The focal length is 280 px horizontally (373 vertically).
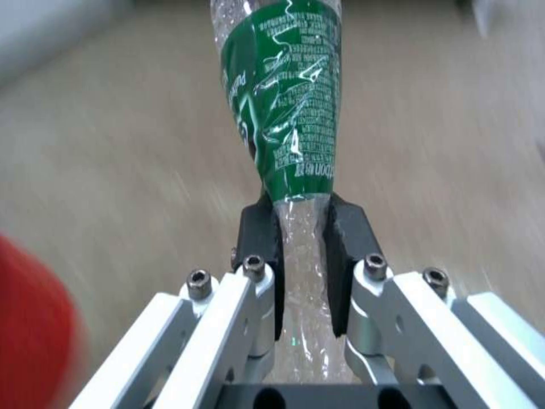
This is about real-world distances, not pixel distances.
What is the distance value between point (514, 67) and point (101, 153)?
121.2cm

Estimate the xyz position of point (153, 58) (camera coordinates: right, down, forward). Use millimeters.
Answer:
(-485, -445, 1114)

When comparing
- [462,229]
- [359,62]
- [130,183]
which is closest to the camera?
[462,229]

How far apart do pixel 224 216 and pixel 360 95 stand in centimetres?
48.7

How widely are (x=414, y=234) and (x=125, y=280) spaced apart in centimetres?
57.9

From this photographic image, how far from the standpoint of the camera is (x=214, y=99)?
2.925 ft

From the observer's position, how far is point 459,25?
95.9 centimetres

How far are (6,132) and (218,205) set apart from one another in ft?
2.772

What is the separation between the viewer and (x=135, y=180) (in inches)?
28.30

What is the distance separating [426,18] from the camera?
3.329ft

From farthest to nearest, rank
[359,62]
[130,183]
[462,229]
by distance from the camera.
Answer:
[359,62], [130,183], [462,229]

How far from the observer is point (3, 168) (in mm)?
813

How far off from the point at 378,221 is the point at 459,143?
0.286 meters

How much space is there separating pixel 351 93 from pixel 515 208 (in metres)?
0.448

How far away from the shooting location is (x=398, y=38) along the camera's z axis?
3.155ft

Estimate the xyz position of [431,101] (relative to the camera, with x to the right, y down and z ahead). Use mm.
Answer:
(434, -212, 755)

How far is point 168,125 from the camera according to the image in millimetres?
837

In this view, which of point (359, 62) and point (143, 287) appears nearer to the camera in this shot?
point (143, 287)

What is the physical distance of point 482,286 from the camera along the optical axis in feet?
1.537

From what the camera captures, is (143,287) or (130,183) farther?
(130,183)

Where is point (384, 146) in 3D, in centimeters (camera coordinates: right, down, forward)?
(27.6, -10.9, 68.3)

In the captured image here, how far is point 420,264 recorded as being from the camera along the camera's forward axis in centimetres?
50.3

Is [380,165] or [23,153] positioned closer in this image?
[380,165]
